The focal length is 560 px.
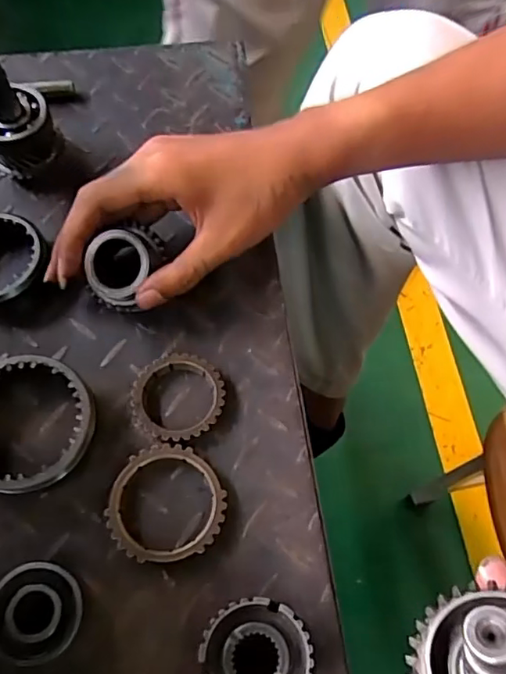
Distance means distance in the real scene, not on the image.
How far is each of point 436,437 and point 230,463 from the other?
82.7cm

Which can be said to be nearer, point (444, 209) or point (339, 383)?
point (444, 209)

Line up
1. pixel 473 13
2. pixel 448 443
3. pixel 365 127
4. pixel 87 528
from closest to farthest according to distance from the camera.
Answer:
pixel 87 528 → pixel 365 127 → pixel 473 13 → pixel 448 443

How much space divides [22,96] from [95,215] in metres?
0.147

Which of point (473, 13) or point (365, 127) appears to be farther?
point (473, 13)

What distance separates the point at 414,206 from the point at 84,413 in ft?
1.003

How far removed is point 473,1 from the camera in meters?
0.607

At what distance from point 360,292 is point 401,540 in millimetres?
586

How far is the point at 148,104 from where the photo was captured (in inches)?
18.09

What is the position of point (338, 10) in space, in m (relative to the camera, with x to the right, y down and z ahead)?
(0.097, -0.368, 0.660)

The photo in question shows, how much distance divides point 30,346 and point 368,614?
0.778m

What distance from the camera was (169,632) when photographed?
290 mm

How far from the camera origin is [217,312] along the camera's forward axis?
376 millimetres

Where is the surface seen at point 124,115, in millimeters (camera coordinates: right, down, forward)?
(-101, -173, 455)

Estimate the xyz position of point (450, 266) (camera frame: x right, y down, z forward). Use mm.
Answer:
(168, -59, 477)

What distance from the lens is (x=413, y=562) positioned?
0.946m

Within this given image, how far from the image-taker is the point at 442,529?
0.971 m

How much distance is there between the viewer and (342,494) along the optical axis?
987 mm

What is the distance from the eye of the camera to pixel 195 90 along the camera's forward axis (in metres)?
0.468

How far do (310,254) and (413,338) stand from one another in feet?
2.207

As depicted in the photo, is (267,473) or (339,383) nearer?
(267,473)

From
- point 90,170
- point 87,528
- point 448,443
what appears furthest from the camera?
point 448,443

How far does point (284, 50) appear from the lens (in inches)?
27.50
